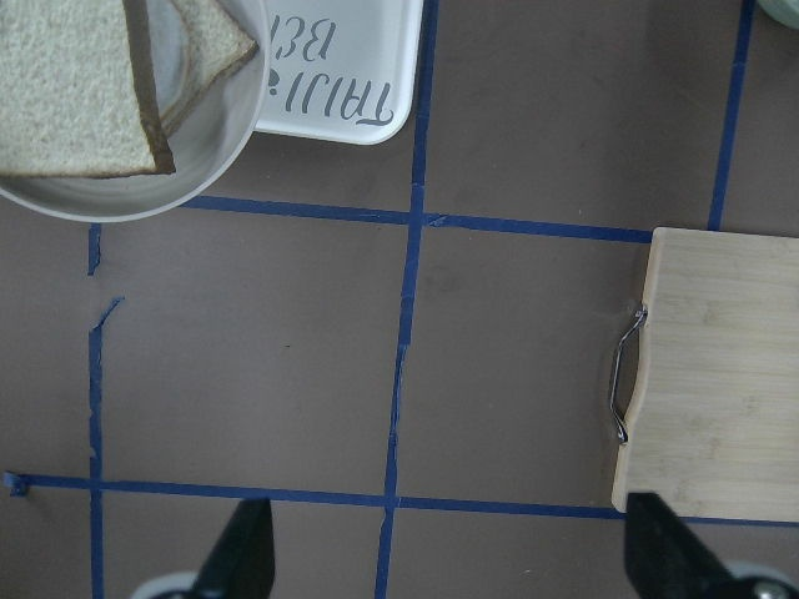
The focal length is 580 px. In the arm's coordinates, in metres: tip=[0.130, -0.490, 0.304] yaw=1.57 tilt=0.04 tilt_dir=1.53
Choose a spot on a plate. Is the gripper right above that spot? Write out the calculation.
Plate: pixel (342, 71)
Where the gripper would land: (404, 328)
Gap right in the picture ≈ -0.043 m
Gap up in the picture ≈ 0.196 m
Picture right, in the arm's axes = (cos(yaw), sin(yaw)) = (cos(1.57), sin(1.57)) = (0.001, 1.000)
Picture up, in the arm's axes = (-sin(yaw), cos(yaw)) = (-1.000, 0.001)
Move = gap right × picture right + gap up × picture up = -0.043 × (0.001, 1.000) + 0.196 × (-1.000, 0.001) = (-0.196, -0.043) m
New position = tip + move = (0.130, -0.490) + (-0.196, -0.043) = (-0.066, -0.533) m
Distance to move = √((-0.196)² + (-0.043)²) = 0.201 m
Lined up (within 0.02 m)? 0.201 ≥ 0.02, so no
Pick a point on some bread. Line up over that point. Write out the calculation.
Bread: pixel (79, 106)
Where the gripper would land: (404, 328)
Gap right in the picture ≈ -0.165 m
Gap up in the picture ≈ 0.142 m
Picture right, in the arm's axes = (cos(yaw), sin(yaw)) = (cos(1.57), sin(1.57)) = (0.001, 1.000)
Picture up, in the arm's axes = (-sin(yaw), cos(yaw)) = (-1.000, 0.001)
Move = gap right × picture right + gap up × picture up = -0.165 × (0.001, 1.000) + 0.142 × (-1.000, 0.001) = (-0.142, -0.165) m
New position = tip + move = (0.130, -0.490) + (-0.142, -0.165) = (-0.012, -0.655) m
Distance to move = √((-0.142)² + (-0.165)²) = 0.218 m
Lined up before moving (within 0.02 m)? 0.218 ≥ 0.02, so no
